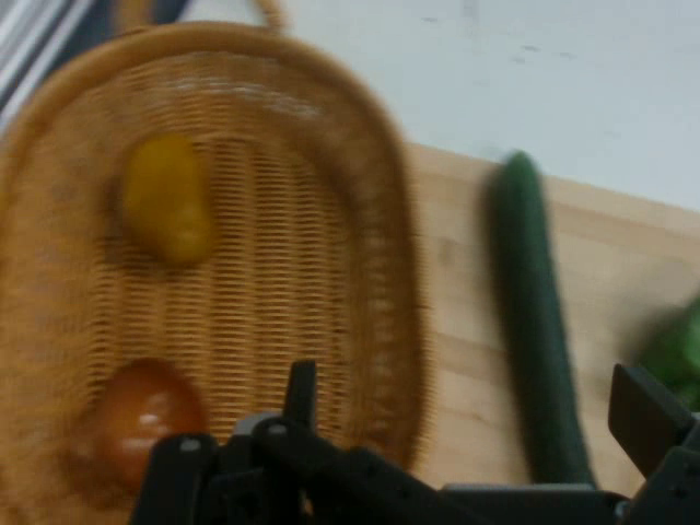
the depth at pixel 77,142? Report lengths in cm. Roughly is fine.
roughly 45 cm
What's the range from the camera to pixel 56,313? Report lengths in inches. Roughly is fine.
roughly 17 in
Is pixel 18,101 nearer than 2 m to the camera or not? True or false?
true
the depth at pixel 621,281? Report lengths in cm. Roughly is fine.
roughly 47 cm
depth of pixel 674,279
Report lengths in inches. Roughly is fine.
roughly 19 in
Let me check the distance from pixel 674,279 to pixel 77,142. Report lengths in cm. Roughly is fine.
roughly 42 cm
